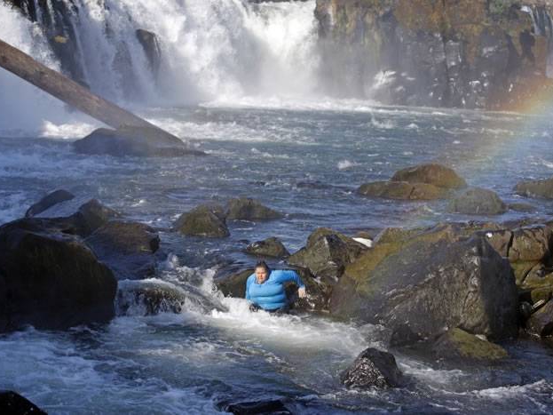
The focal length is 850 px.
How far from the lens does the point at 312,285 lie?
13.3m

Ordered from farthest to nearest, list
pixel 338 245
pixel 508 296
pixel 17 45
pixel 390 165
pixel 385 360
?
pixel 17 45 → pixel 390 165 → pixel 338 245 → pixel 508 296 → pixel 385 360

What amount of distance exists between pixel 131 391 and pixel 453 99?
48.3 metres

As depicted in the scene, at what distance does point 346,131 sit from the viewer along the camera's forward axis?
36918 mm

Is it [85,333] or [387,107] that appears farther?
[387,107]

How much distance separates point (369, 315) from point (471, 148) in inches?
876

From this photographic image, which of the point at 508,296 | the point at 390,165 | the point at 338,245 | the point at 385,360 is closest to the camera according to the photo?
the point at 385,360

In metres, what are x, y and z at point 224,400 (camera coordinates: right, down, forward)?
(-0.58, 2.14, 9.41)

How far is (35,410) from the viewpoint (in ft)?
24.1

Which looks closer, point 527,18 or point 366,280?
point 366,280

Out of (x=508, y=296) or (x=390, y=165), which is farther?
(x=390, y=165)

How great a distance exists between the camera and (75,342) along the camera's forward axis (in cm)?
1096

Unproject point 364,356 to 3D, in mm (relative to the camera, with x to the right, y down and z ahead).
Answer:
(1048, 1779, 10090)

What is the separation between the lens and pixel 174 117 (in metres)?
38.2

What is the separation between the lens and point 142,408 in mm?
9143

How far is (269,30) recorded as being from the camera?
59686 millimetres

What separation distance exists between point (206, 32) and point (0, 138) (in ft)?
93.0

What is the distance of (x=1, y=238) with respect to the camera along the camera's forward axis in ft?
38.8

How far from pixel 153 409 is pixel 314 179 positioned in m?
15.5

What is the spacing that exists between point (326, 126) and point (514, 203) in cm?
1873

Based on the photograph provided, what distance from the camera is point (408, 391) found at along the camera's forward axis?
986 cm

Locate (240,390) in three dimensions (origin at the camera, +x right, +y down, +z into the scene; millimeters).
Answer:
(-409, 2107, 9741)

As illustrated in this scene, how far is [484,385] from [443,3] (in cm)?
4861
